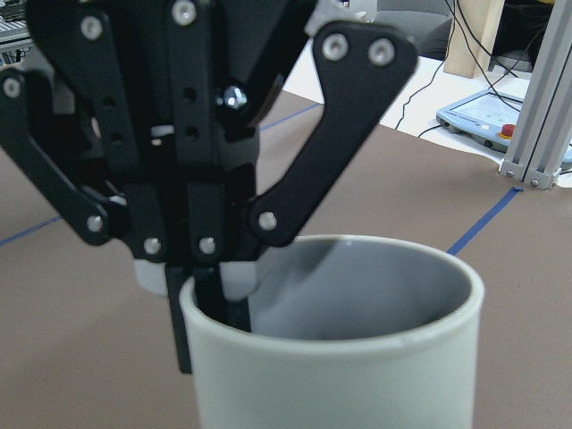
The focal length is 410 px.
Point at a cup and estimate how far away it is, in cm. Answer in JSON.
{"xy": [364, 361], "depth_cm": 10.0}
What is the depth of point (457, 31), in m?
1.145
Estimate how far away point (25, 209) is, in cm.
56.2
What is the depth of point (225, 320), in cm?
14.3
